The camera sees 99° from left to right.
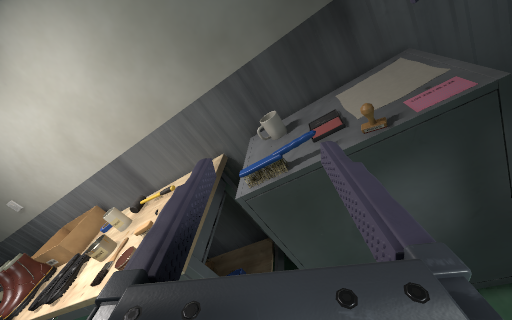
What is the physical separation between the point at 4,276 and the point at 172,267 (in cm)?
194.7

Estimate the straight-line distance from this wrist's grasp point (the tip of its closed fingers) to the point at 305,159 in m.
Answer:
0.54

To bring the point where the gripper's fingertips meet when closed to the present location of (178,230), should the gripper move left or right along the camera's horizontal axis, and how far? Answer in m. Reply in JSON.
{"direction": "left", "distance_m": 0.043}

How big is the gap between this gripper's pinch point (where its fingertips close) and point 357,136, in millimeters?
532

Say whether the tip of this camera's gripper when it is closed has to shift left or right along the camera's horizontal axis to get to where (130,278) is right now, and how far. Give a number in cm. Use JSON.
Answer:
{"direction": "left", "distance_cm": 5.0}

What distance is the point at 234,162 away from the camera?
1.22 meters

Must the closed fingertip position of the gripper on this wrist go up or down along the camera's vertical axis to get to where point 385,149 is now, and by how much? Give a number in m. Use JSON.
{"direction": "up", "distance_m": 0.028}

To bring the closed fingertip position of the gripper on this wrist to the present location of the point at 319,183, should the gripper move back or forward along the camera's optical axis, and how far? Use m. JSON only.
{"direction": "forward", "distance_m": 0.514}

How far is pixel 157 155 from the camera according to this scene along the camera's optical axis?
4.094 ft

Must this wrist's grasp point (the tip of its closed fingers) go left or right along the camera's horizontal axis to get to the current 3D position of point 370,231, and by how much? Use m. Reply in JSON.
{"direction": "right", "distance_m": 0.038}

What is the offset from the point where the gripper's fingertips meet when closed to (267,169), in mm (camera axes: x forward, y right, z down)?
(553, 30, 31)

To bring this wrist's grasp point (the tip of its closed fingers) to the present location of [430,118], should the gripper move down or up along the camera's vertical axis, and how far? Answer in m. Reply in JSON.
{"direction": "up", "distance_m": 0.102}

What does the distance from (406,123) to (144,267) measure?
0.65m

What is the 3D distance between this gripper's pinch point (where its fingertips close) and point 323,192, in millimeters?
579

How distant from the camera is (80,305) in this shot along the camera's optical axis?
868 millimetres

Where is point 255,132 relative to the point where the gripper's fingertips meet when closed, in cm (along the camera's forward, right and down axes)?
(94.3, -1.0, -13.8)

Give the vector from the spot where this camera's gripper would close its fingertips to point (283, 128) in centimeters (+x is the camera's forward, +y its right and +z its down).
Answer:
(73.3, 10.4, -12.9)

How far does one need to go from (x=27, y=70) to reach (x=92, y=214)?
88.8 cm

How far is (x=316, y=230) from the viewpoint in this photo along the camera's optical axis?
31.42 inches

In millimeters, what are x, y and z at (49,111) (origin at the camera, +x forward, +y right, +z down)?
(1160, -1084, -255)
